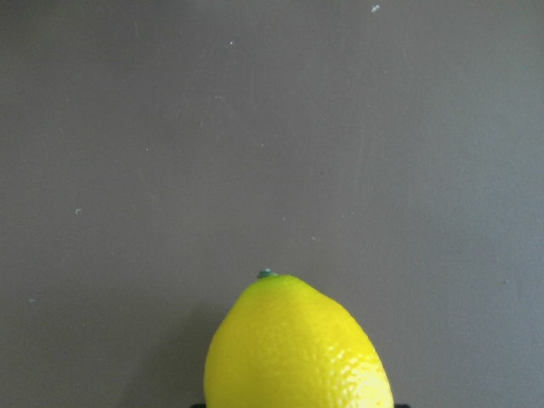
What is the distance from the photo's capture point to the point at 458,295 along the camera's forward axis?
0.201 meters

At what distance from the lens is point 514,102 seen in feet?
0.786

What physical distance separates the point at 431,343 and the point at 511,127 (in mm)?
137

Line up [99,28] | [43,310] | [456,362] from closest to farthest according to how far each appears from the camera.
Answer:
1. [43,310]
2. [456,362]
3. [99,28]

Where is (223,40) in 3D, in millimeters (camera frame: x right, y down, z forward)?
(-27, -93, 222)

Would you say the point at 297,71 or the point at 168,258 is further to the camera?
the point at 297,71

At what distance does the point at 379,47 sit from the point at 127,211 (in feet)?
0.564

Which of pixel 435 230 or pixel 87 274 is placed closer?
pixel 87 274

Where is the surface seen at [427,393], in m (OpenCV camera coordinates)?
(0.073, 0.088, 0.186)

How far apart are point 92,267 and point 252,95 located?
0.389ft

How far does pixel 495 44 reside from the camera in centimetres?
25.0

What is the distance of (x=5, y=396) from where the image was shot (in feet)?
0.528

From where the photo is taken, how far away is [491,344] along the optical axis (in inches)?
7.74

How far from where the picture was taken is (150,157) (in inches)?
7.77

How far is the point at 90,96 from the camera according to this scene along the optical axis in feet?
0.662

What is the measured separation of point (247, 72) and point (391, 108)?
0.084 metres

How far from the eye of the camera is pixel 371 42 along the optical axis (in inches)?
9.30

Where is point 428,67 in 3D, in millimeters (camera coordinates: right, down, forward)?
(94, -83, 237)

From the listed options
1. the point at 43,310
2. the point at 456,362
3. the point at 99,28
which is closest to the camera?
the point at 43,310

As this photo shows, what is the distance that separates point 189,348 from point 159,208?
0.219 feet

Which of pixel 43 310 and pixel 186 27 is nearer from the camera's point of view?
pixel 43 310

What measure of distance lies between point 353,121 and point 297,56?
50mm

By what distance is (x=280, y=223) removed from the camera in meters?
0.198
